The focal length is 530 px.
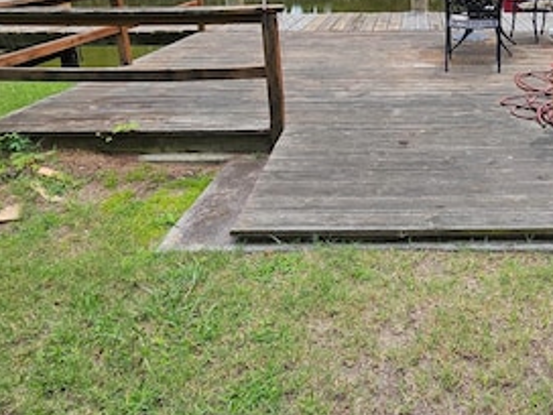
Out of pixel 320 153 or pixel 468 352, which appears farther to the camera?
pixel 320 153

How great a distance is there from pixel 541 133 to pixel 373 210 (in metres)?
1.38

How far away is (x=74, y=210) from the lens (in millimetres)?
3300

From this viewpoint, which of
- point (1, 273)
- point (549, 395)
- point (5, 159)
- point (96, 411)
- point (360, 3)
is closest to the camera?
point (549, 395)

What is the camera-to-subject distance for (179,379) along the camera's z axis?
6.69ft

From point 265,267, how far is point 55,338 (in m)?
0.77

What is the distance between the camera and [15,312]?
2.52 m

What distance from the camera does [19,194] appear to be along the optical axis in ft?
11.7

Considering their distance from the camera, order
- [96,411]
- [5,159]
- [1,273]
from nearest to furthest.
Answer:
[96,411]
[1,273]
[5,159]

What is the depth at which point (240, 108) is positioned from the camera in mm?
4136

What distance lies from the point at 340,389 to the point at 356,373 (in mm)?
81

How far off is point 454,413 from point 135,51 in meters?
8.84

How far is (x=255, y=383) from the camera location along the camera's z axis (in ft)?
6.42

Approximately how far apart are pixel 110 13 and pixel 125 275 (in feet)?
6.01

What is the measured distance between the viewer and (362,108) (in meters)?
3.84

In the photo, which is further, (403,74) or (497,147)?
(403,74)

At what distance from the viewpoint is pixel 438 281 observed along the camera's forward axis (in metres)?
2.23

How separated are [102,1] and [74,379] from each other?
15154mm

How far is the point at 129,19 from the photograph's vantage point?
11.8ft

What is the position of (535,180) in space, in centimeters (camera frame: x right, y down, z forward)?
(142, -13, 266)

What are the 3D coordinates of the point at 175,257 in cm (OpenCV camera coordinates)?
(-40, 19, 270)

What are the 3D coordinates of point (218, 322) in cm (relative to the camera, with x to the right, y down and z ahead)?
(-17, 41, 225)

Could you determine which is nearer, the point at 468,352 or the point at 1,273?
the point at 468,352
